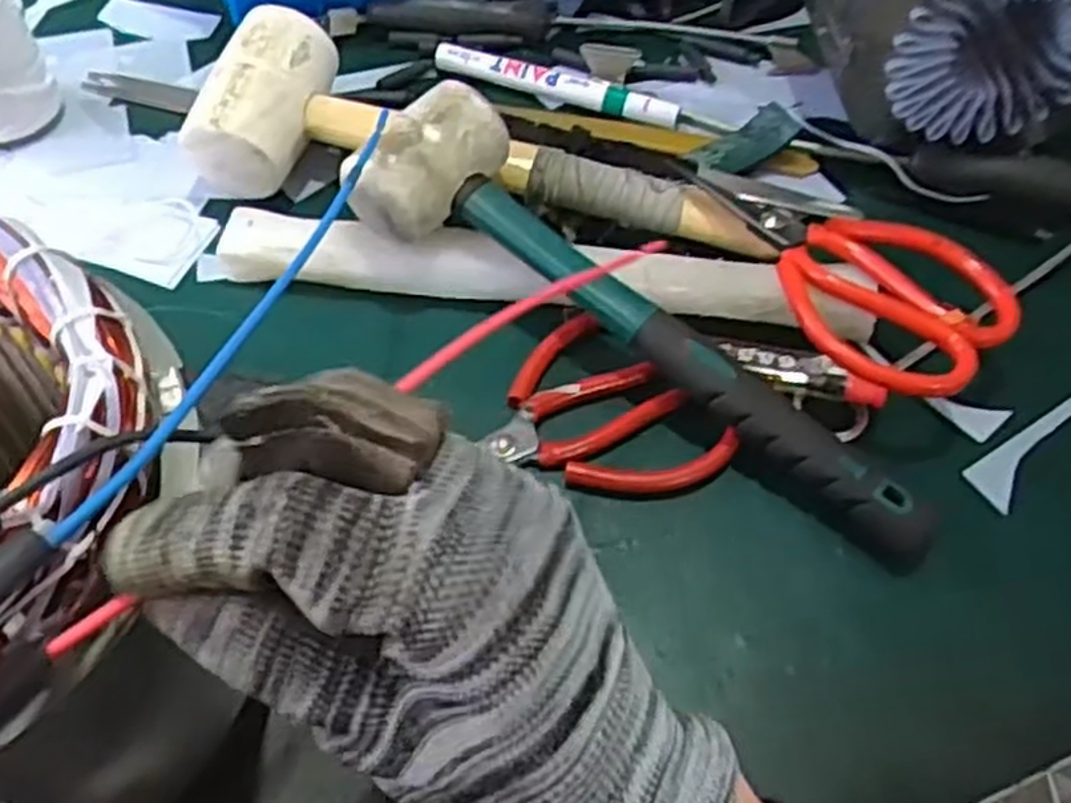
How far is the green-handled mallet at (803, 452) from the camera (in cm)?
41.7
